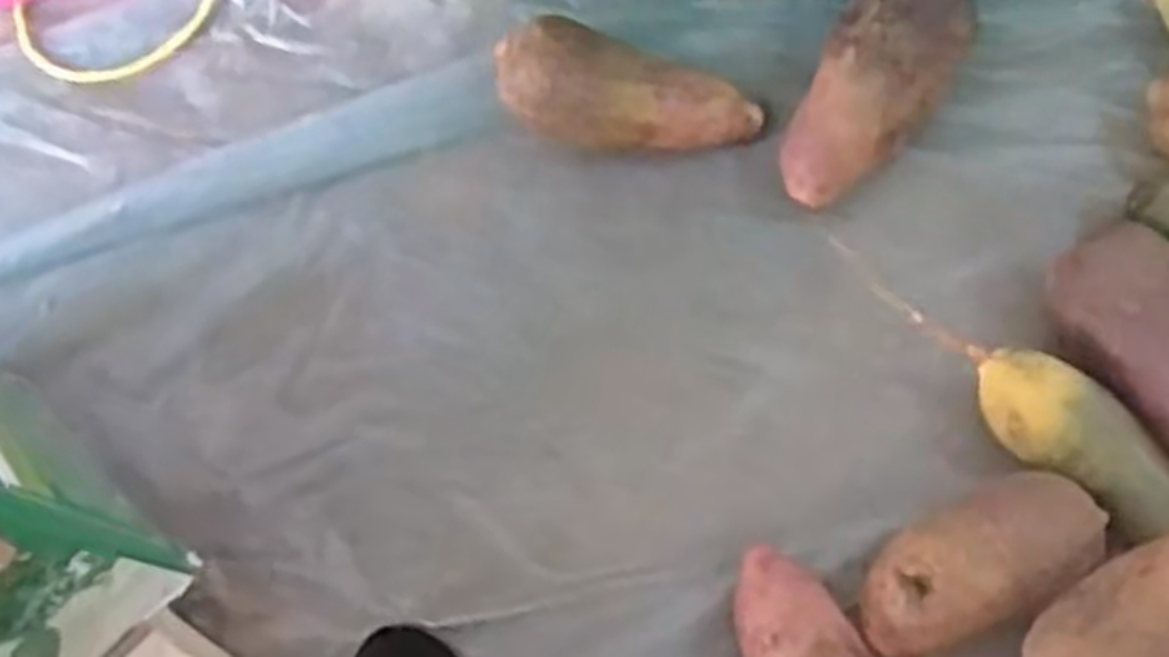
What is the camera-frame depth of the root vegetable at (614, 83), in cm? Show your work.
Edges: (498, 41), (754, 139)
Actual size parallel to the image plane ≈ 16.4 cm
Size in the image = √((754 − 498)² + (139 − 41)²) = 274 px
Focal length ≈ 1220 px
Distance = focal length × actual size / size in the image = 1220 × 16.4 / 274 = 73.0 cm
